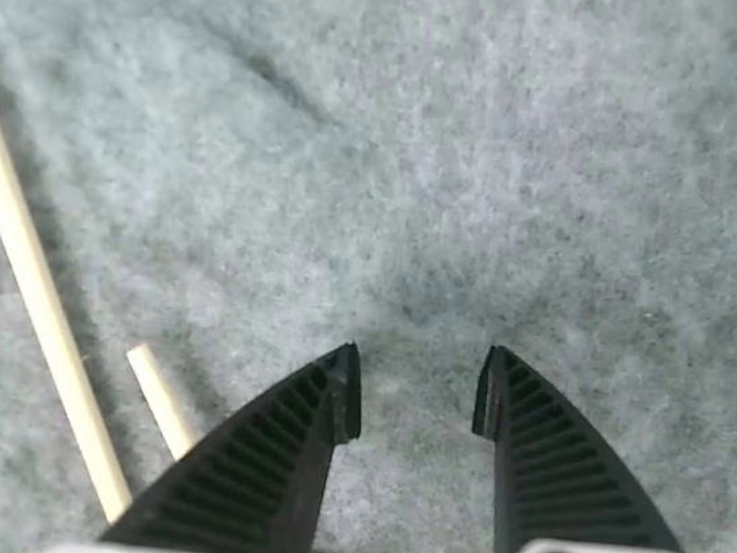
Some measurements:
> Is pixel 377,499 located more distant from the camera compared to pixel 238,57? (Y/N)
Y
> How far back from the lens is pixel 711,189 (inches)?
4.8 inches
> What depth does the camera see pixel 718,413 at (inches)?
5.2 inches
> Tell me the distance from the viewpoint to pixel 287,238. Measure in inches.
4.9 inches
> Would you say pixel 517,264 sits under 12 inches away from the camera? (Y/N)
Y
> Depth of pixel 549,211 from the viewer (inches)?
4.8 inches
